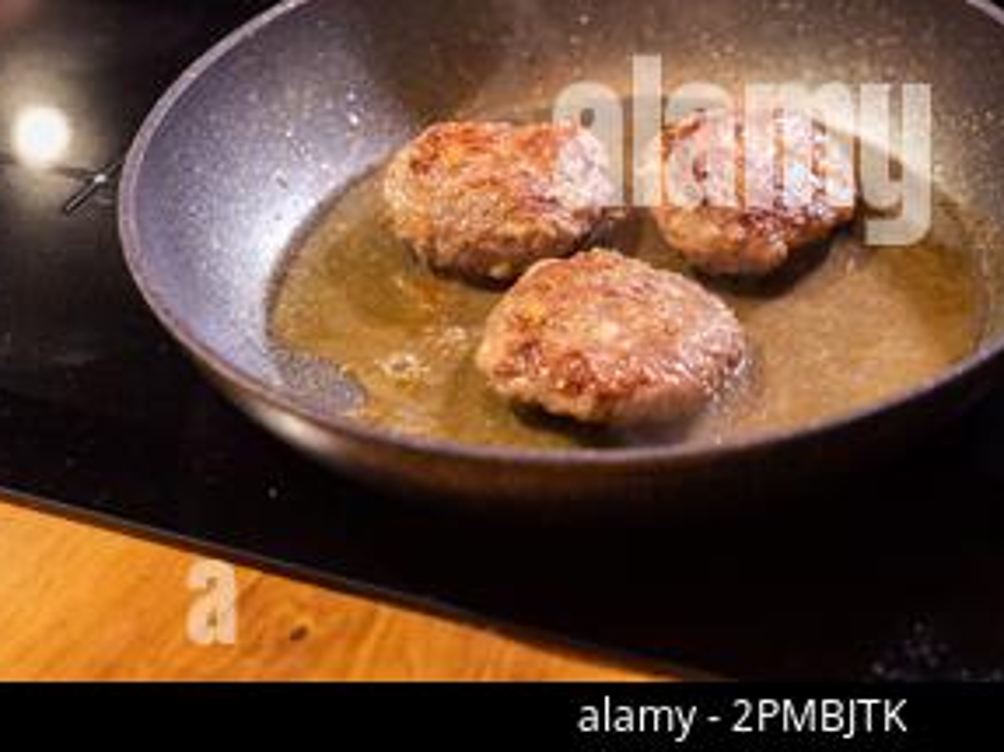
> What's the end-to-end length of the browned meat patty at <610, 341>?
78 mm
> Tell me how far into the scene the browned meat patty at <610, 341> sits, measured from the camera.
790 mm
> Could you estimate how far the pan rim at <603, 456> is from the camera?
705 mm
